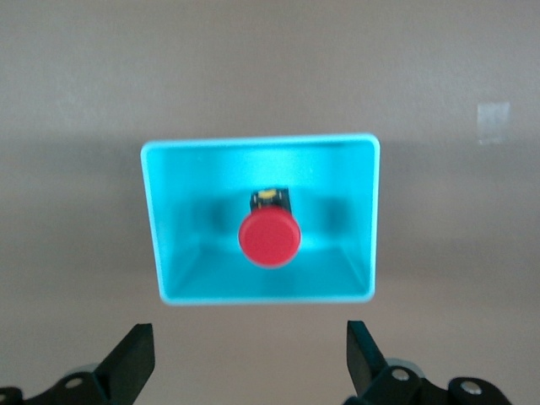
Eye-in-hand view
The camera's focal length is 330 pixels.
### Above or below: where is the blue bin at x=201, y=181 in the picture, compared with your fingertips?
Above.

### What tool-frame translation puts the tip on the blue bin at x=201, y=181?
Left: 1.9 inches, up: 2.9 inches, forward: 4.5 inches.

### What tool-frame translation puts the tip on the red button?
Right: 0.3 inches, up: 1.6 inches, forward: 1.6 inches.

